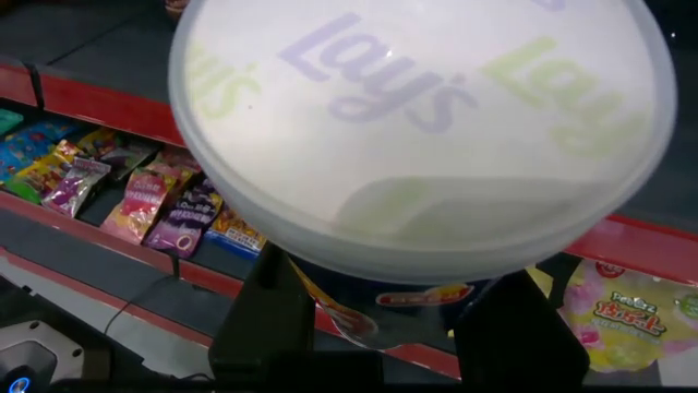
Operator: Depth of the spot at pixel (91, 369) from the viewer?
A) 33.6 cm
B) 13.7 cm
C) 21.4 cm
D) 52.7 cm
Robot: A)
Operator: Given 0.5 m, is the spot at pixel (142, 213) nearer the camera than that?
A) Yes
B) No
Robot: B)
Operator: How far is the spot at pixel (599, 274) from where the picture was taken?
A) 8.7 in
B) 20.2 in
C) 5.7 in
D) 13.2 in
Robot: B)
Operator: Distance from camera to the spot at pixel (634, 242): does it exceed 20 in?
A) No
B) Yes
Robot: A)
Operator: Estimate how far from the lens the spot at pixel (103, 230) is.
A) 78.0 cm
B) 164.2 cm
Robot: A)
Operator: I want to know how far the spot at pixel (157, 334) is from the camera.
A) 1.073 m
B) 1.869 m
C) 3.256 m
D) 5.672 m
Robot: A)
